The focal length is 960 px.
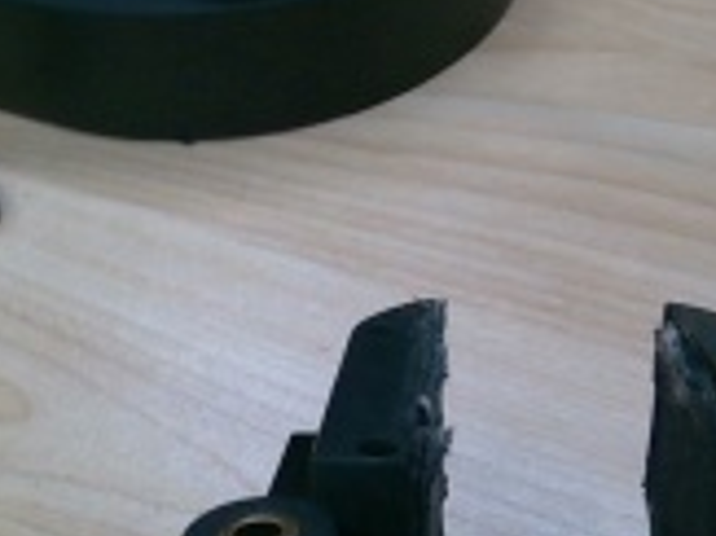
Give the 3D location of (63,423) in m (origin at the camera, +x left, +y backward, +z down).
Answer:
(0.047, -0.160, 0.026)

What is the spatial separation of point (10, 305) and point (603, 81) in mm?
129

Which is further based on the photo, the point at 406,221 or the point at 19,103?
the point at 19,103

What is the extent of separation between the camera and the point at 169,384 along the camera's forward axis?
0.536ft

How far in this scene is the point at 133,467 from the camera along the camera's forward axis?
0.502ft

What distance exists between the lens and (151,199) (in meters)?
0.194

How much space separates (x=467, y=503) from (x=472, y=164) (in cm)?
7.6

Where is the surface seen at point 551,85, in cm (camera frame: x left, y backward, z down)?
(-4.3, -21.0, -4.0)

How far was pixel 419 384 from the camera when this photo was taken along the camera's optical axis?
0.086 m

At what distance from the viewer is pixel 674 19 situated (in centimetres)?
22.4

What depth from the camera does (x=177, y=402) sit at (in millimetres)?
161

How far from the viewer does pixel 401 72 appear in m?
0.205

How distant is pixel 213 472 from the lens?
0.151 metres

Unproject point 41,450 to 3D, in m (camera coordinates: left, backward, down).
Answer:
(0.050, -0.157, 0.029)

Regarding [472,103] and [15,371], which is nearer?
[15,371]

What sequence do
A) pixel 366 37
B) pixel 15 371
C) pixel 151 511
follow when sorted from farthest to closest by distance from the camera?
pixel 366 37, pixel 15 371, pixel 151 511

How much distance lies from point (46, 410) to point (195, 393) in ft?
0.079

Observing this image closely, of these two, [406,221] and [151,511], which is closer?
[151,511]

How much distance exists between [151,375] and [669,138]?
0.114 metres

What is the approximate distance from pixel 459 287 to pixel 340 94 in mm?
53

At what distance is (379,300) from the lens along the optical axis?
0.565 feet

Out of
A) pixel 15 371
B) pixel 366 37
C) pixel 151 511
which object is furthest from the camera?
pixel 366 37
